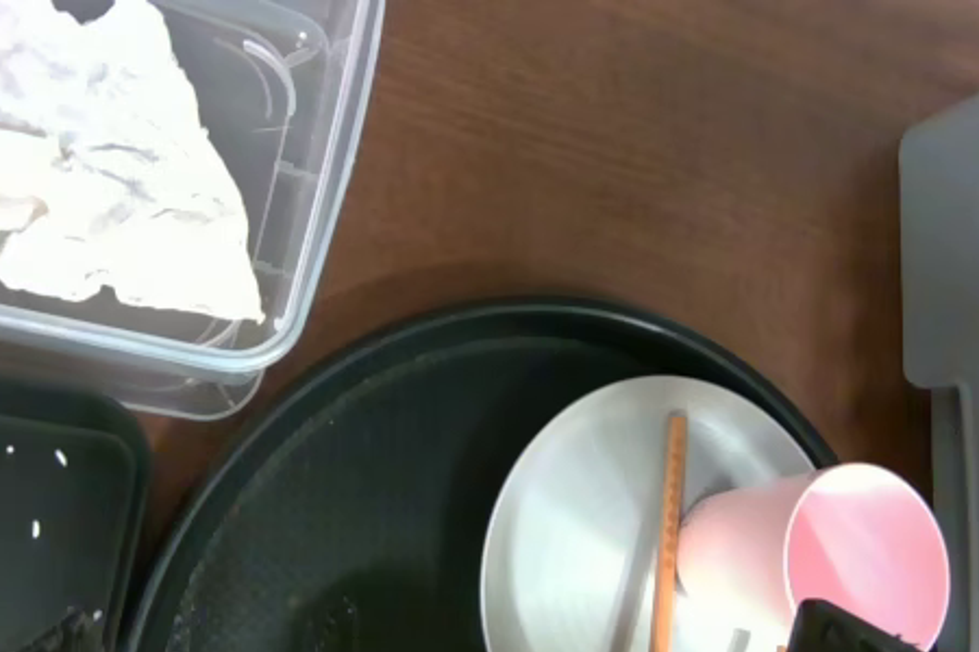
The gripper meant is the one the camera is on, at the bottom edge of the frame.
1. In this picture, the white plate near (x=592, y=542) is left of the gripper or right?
right
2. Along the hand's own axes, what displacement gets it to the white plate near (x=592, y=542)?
right: 0.065 metres, then down: 0.132 metres, then forward: 0.190 metres
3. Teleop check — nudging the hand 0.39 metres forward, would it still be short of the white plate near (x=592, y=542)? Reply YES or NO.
NO
